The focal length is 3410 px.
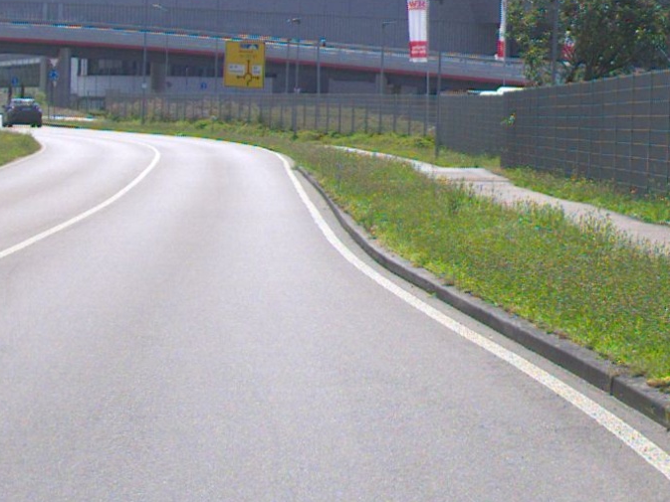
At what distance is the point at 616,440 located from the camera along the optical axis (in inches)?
612

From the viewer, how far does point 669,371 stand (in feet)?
57.6

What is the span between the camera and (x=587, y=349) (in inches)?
778

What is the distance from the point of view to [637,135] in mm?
54360

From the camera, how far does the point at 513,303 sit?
79.4ft

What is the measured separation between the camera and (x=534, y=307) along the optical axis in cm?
2341

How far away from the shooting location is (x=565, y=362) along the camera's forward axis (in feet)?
65.4

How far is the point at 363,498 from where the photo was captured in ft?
43.8
